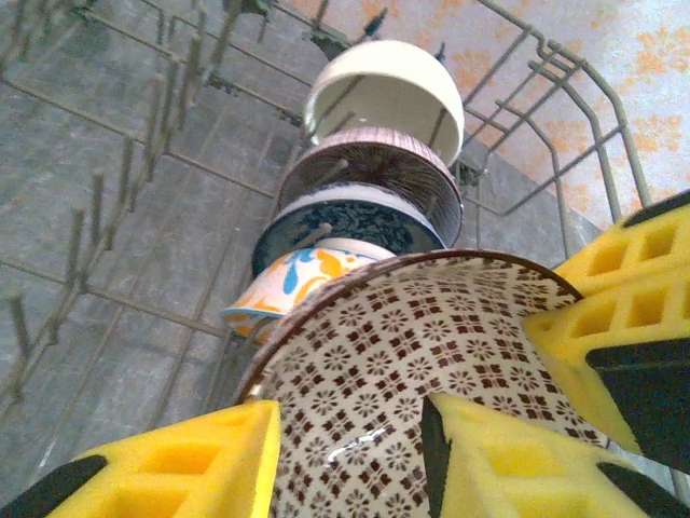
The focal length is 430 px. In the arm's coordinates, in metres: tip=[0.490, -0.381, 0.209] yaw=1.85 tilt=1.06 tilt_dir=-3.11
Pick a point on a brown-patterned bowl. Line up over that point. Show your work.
Brown-patterned bowl: at (405, 328)
Where the gripper would land: (282, 448)
Offset right in the image ≈ 0.031 m
Offset up in the image ≈ 0.034 m
Image right, in the arm's axes = (cos(yaw), sin(yaw)) = (cos(1.85), sin(1.85)) = (-0.276, 0.961)
Image up, in the arm's axes = (-sin(yaw), cos(yaw)) = (-0.961, -0.276)
Move = offset right * image right + offset up * image up = 0.031 * (-0.276, 0.961) + 0.034 * (-0.961, -0.276) = (-0.041, 0.020) m
Target = tip + move = (0.490, -0.381) + (-0.041, 0.020) = (0.449, -0.361) m
Distance to move = sqrt((-0.041)^2 + 0.020^2) = 0.046 m
Lined up already (within 0.02 m)? 0.046 >= 0.02, so no
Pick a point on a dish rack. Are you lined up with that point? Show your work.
Dish rack: at (183, 137)
Where the gripper would land: (282, 448)
Offset right in the image ≈ -0.065 m
Offset up in the image ≈ 0.245 m
Image right, in the arm's axes = (cos(yaw), sin(yaw)) = (cos(1.85), sin(1.85)) = (-0.276, 0.961)
Image up, in the arm's axes = (-sin(yaw), cos(yaw)) = (-0.961, -0.276)
Move = offset right * image right + offset up * image up = -0.065 * (-0.276, 0.961) + 0.245 * (-0.961, -0.276) = (-0.218, -0.130) m
Target = tip + move = (0.490, -0.381) + (-0.218, -0.130) = (0.272, -0.511) m
Distance to move = sqrt((-0.218)^2 + (-0.130)^2) = 0.254 m
Lined up (within 0.02 m)? 0.254 >= 0.02, so no
